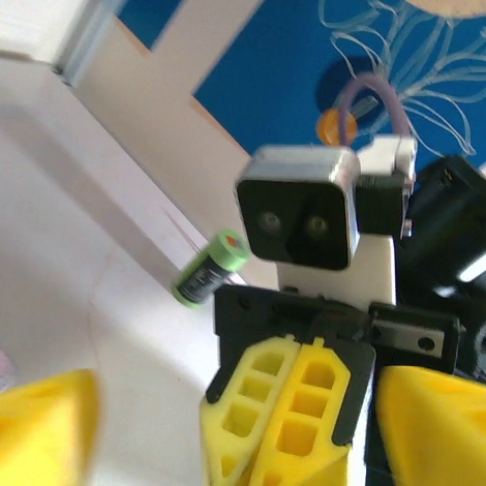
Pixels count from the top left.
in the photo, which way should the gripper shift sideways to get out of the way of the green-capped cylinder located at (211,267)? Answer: Right
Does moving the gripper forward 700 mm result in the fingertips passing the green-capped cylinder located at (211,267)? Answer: Yes
